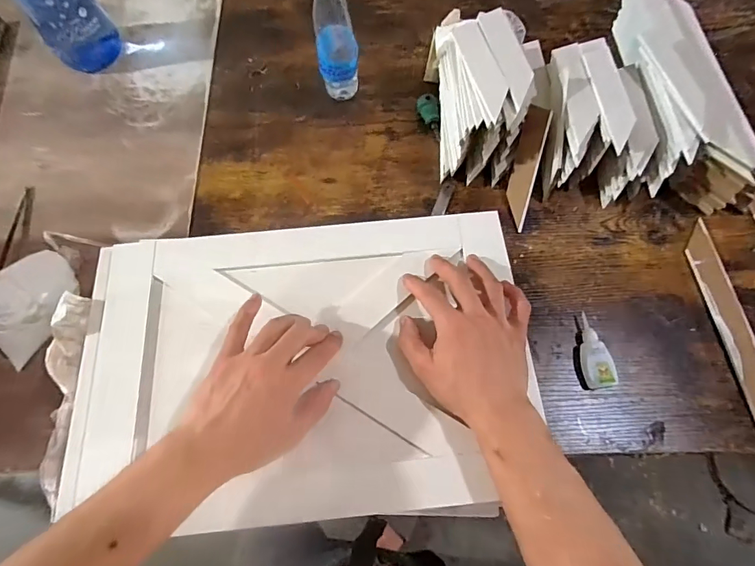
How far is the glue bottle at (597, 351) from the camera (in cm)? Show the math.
Endpoints: (582, 311), (604, 388)
True size ≈ 10.2 cm
Apparent size = sqrt((604 - 582)^2 + (388 - 311)^2) = 80 px
Focal length ≈ 420 px
Distance from the camera = focal length * true size / apparent size = 420 * 10.2 / 80 = 53.5 cm
